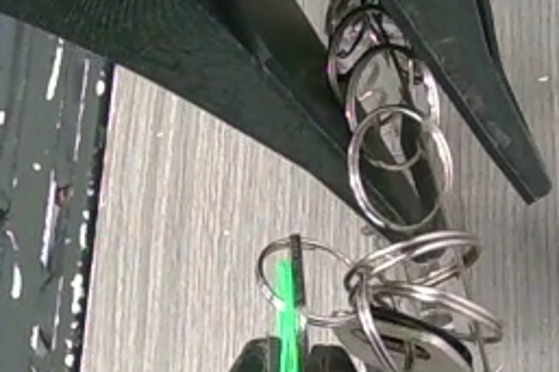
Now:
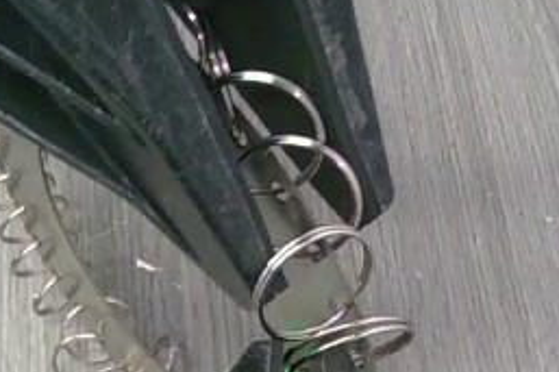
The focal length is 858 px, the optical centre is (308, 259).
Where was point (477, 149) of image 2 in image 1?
out of view
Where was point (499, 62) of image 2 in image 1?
out of view
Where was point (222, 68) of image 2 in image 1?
moved
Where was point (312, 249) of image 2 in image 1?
moved
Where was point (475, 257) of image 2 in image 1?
out of view
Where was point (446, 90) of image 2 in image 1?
out of view
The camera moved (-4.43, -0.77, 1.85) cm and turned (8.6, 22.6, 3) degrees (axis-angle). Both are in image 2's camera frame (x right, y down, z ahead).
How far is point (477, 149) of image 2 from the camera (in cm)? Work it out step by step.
In image 1: out of view, so can't triangulate
Depth by eye ~ 29.7 cm
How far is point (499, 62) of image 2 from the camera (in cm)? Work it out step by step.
In image 1: out of view, so can't triangulate
Depth by eye ~ 31.0 cm
